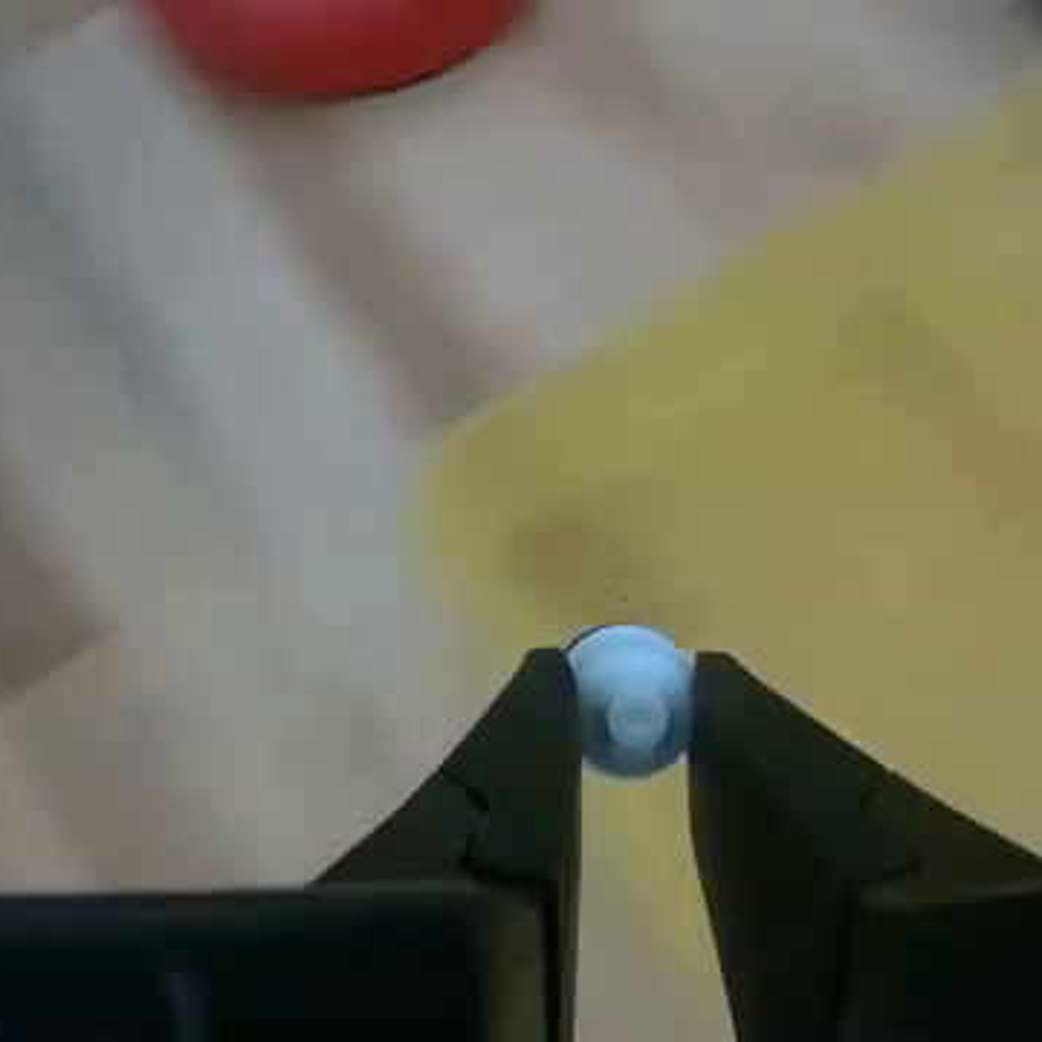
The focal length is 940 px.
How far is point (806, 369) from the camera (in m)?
0.25
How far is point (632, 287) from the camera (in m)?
0.26
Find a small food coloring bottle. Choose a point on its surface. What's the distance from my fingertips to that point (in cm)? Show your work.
Where the fingertips would meet: pixel (628, 685), depth ≈ 10.9 cm
Small food coloring bottle: pixel (626, 699), depth ≈ 10.2 cm
Ahead = object depth - fingertip depth = 10.2 - 10.9 = -0.7 cm
Right of the fingertips ≈ -0.1 cm
Down from the fingertips ≈ 0.0 cm
Straight-line distance = √(ahead² + right² + down²) = √((-0.7)² + (-0.1)² + 0.0²) = 0.7 cm
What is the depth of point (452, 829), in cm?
6.5
